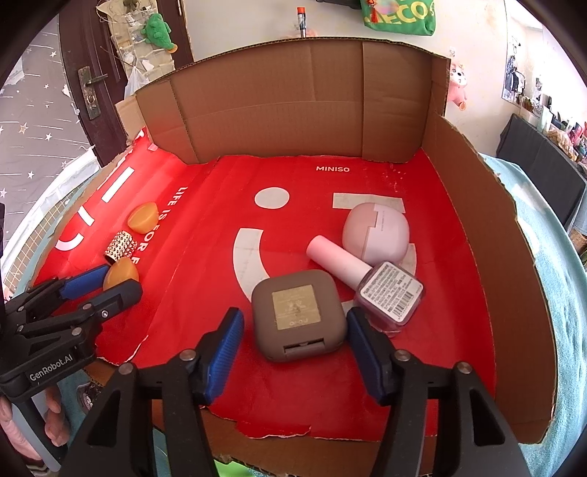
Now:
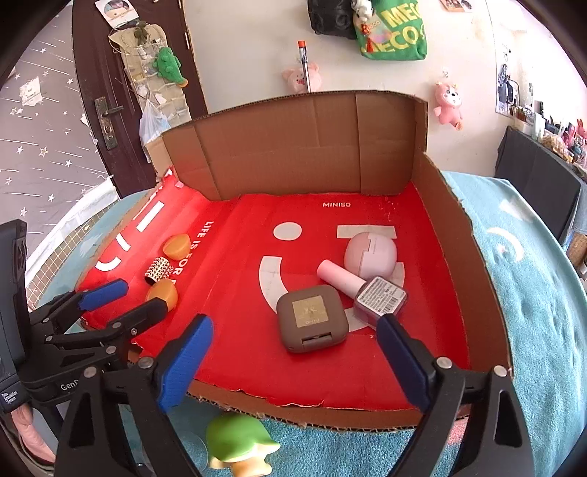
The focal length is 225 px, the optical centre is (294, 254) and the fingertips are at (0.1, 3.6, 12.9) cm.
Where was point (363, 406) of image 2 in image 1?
[362, 435]
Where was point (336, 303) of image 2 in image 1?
[331, 296]
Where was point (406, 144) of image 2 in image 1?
[419, 106]
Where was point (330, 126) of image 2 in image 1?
[329, 78]
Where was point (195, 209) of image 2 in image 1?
[168, 174]
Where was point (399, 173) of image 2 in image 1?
[408, 138]
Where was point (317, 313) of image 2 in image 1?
[306, 311]
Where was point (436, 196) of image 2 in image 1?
[459, 167]
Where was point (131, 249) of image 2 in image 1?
[95, 223]
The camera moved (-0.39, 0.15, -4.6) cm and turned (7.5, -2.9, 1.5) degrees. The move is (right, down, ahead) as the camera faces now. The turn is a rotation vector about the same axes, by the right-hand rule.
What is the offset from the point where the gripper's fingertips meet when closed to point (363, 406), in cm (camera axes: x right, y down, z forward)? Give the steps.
Match in image 1: (362, 435)
Lens distortion: too large to triangulate
Depth ≈ 11.1 cm
Right of the camera ≈ 4.3 cm
Down from the camera ≈ 9.3 cm
Offset = (right, down, depth) - fingertips = (4.3, 9.3, 11.1) - (0.1, 3.6, 12.9) = (4.2, 5.7, -1.8) cm
Between the fingers? no
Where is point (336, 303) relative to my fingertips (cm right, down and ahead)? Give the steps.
Match in image 1: (331, 296)
Lens distortion: small
Corrected for the turn = (331, 296) rotated by (-7.5, 2.9, -1.5) degrees = (346, 327)
Shift in y = 327 - 303 = 24 px
Pixels from centre = 327 - 254 = 73 px
Depth = (focal length × move down - pixels from centre × move ahead) / shift = (225 × 0.15 - 73 × (-4.6)) / 24 = (33.75 - (-335.8)) / 24 = 369.55 / 24 = 15.4 cm
Right of the camera ≈ 3.0 cm
Down from the camera ≈ 3.5 cm
Offset = (right, down, depth) - fingertips = (3.0, 3.5, 15.4) - (0.1, 3.6, 12.9) = (2.9, -0.1, 2.5) cm
Between the fingers? no
